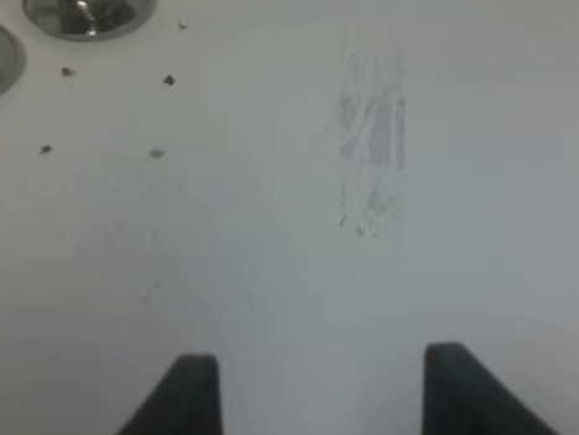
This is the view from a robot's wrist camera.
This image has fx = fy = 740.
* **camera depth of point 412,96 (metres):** 0.52
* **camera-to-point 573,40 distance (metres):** 0.56
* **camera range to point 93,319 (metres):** 0.40
